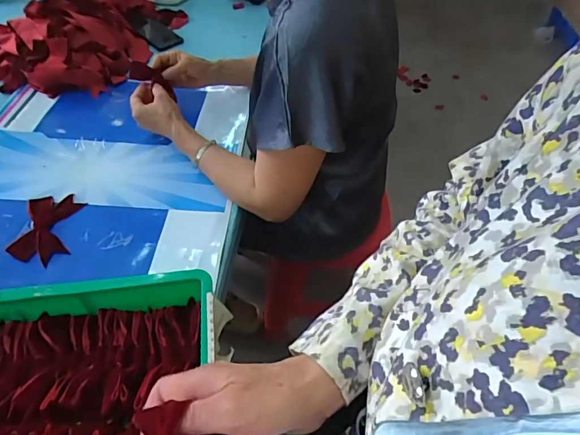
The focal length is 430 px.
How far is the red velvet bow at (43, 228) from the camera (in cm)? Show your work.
Opposite edges: (73, 194), (40, 262)
Physical span ≈ 12.6 cm
Span in the image = sqrt((73 - 40)^2 + (262 - 194)^2) = 76 px
Depth = focal length * physical span / span in the image = 430 * 12.6 / 76 = 71.3 cm
